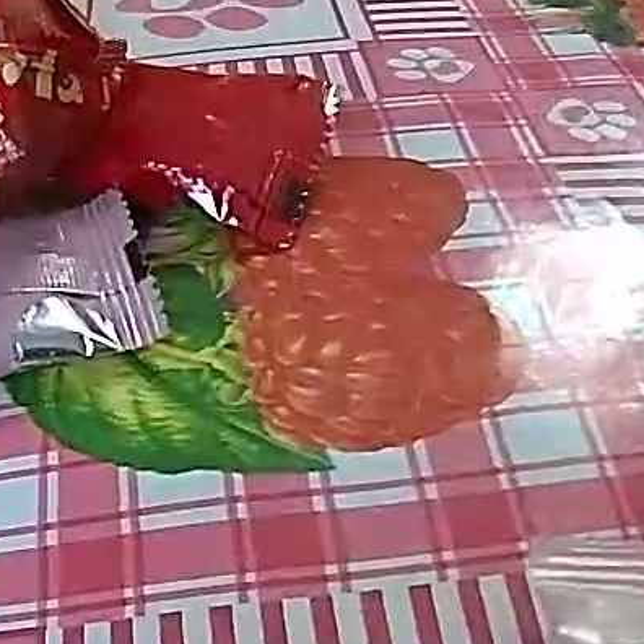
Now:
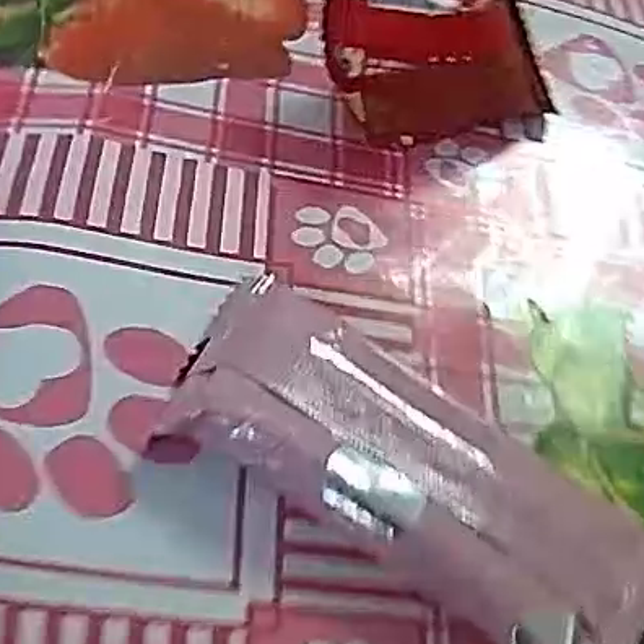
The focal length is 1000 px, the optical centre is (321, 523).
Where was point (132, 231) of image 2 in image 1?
out of view
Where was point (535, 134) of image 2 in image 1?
hidden
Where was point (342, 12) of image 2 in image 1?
out of view
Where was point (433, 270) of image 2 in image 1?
out of view
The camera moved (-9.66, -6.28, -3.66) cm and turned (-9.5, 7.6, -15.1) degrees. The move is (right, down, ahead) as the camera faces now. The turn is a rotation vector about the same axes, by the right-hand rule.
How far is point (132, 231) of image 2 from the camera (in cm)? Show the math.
Same point in image 1: out of view, so can't triangulate
Depth ≈ 17.9 cm
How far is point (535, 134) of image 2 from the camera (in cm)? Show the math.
Same point in image 1: hidden, so can't triangulate
Depth ≈ 22.1 cm
